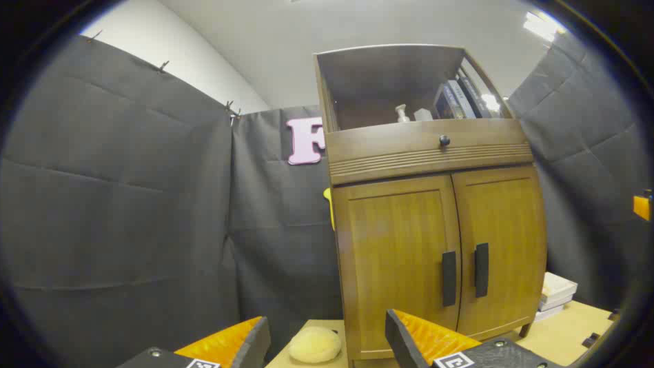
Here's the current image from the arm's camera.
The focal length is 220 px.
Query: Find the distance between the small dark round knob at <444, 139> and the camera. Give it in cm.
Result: 41.2 cm
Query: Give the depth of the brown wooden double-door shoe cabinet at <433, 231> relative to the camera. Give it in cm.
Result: 37.9 cm
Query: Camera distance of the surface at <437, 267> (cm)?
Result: 36.0 cm
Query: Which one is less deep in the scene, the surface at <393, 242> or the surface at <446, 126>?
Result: the surface at <393, 242>
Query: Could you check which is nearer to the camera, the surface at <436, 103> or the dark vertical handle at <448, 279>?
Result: the dark vertical handle at <448, 279>
